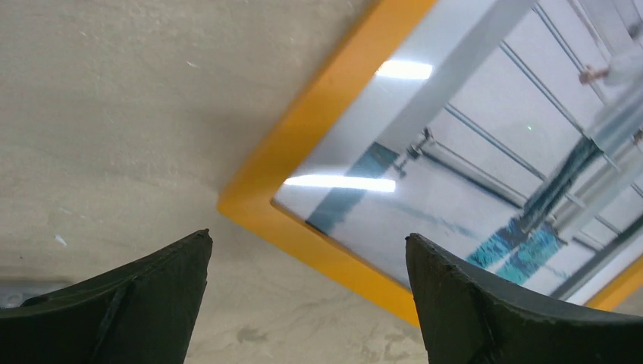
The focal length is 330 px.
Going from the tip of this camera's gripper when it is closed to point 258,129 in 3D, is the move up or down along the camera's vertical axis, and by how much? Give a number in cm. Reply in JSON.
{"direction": "up", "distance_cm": 5.4}

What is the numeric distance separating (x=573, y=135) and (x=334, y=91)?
17.0 centimetres

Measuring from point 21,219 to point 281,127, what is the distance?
146mm

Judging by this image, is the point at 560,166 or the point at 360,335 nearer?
the point at 560,166

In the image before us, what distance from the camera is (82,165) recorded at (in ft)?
0.545

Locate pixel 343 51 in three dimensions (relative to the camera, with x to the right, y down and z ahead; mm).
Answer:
(8, -67, 163)

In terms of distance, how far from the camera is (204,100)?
165mm

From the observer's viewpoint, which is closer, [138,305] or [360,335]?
[138,305]

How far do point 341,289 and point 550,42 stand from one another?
0.204 m

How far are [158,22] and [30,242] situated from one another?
13.9 centimetres

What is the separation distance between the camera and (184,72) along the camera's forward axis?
0.158 meters

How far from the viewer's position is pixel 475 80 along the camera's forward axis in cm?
18.8

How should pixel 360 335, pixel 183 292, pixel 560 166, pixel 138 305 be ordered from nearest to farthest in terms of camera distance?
pixel 138 305 < pixel 183 292 < pixel 560 166 < pixel 360 335

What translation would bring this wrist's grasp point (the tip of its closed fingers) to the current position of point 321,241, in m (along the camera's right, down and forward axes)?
(0.005, 0.011, 0.055)

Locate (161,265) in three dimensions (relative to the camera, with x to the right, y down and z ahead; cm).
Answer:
(-5.1, 2.5, 10.0)

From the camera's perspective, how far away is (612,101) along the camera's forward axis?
0.213m

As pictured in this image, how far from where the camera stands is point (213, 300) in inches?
8.56

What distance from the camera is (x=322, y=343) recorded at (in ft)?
0.839

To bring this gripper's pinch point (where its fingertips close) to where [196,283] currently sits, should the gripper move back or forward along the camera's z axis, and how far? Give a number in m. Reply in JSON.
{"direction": "back", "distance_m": 0.020}

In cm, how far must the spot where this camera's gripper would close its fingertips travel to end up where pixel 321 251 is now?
6.1

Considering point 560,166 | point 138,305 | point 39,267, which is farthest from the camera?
point 560,166

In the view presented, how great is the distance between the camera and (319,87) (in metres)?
0.167

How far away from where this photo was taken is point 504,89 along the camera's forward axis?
19.4 cm

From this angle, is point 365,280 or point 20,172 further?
point 365,280

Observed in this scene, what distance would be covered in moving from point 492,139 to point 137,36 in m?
0.203

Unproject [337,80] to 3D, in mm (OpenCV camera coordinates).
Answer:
(6, -54, 167)
